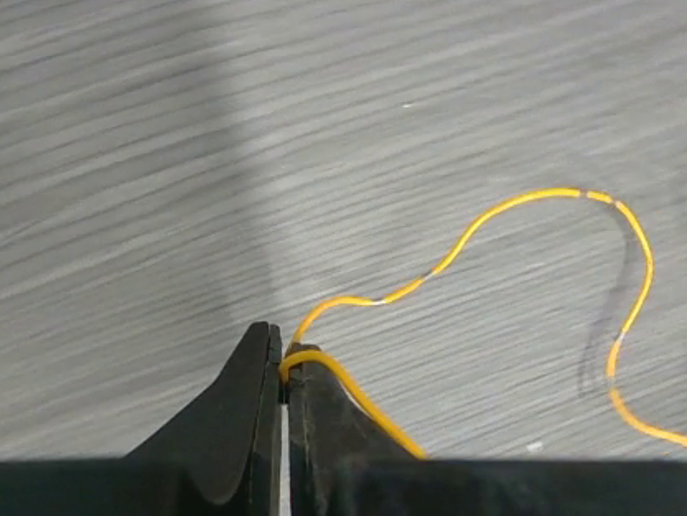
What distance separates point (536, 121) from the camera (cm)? Maybe 18.5 cm.
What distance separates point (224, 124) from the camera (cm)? Maybe 16.5 cm.
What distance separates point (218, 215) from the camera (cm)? Maybe 16.9 cm.
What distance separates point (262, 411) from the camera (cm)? Maybe 10.0 cm.
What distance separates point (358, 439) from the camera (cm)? Maybe 9.0 cm.
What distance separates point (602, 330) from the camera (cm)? Maybe 20.3 cm.
